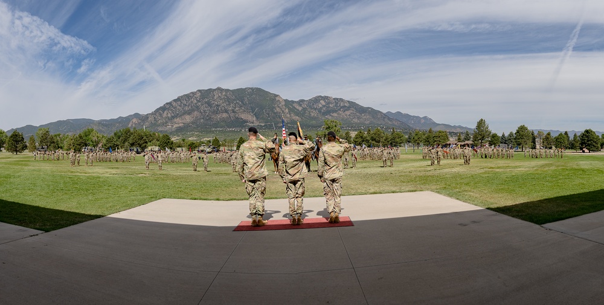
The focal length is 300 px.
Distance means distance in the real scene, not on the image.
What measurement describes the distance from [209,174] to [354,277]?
70.2 ft

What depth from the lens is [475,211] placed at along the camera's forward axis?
7883 millimetres

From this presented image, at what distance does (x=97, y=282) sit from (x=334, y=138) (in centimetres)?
545

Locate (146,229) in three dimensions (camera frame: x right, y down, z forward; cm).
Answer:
(-342, 170, 664)

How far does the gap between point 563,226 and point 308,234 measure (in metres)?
5.02

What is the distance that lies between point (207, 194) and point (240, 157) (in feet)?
19.9

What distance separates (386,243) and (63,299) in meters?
4.68

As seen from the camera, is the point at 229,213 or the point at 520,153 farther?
the point at 520,153

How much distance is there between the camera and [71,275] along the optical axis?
4.13 meters

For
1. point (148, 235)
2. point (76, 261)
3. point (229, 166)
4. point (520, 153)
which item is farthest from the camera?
point (520, 153)

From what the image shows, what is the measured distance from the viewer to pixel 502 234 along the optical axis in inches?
224

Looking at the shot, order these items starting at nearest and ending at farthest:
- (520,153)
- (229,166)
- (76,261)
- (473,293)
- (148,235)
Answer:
1. (473,293)
2. (76,261)
3. (148,235)
4. (229,166)
5. (520,153)

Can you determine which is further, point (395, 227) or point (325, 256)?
point (395, 227)

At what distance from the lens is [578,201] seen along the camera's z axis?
8672mm

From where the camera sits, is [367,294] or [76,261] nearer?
[367,294]

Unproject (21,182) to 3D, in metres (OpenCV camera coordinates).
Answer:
(-13.54, 1.43, 14.58)

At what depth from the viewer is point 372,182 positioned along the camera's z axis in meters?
16.0

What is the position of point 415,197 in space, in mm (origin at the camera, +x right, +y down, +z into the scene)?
(3882, 1524, 10297)

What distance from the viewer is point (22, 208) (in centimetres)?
874

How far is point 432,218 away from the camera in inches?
281

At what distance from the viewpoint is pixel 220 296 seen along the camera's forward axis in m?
3.63

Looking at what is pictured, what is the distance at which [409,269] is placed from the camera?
166 inches

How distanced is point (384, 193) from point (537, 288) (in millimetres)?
7829
